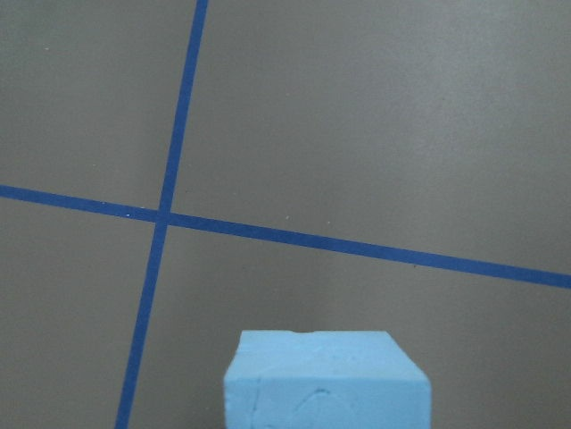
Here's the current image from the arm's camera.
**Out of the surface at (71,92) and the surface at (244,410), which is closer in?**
the surface at (244,410)

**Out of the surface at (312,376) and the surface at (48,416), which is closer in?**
the surface at (312,376)

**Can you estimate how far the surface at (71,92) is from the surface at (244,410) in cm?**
roughly 33.7 cm

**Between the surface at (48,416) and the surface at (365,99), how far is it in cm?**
roughly 34.9 cm

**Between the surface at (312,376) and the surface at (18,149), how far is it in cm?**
roughly 34.8 cm

